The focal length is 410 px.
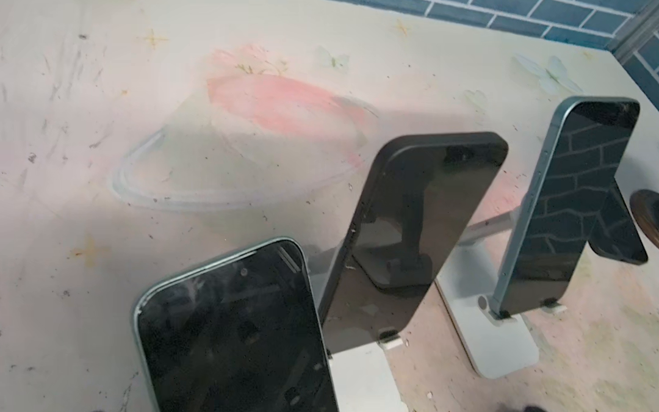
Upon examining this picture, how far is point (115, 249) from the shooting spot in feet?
0.92

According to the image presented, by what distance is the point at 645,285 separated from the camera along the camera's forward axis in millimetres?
460

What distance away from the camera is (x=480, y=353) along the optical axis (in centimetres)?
33.4

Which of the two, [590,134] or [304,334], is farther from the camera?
[590,134]

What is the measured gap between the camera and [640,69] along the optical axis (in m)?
0.78

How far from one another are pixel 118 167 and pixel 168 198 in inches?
1.78

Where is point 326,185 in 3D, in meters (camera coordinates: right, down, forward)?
(-0.004, -0.017, 0.374)

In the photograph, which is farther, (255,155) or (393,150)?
(255,155)

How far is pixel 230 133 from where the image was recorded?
36.6 cm

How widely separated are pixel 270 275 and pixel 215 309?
25 mm

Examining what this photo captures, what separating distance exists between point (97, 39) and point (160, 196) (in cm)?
17.3

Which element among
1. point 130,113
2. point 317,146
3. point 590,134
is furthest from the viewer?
point 317,146

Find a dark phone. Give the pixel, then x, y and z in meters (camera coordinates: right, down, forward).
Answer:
[241, 373], at (-0.034, 0.059, 0.158)

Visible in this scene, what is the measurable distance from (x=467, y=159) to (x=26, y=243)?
0.28 metres

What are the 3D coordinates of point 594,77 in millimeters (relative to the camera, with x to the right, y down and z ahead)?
(435, -199, 694)

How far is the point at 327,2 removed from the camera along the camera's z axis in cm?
53.1

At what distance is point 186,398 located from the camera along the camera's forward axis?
147 mm

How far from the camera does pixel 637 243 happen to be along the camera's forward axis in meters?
0.48
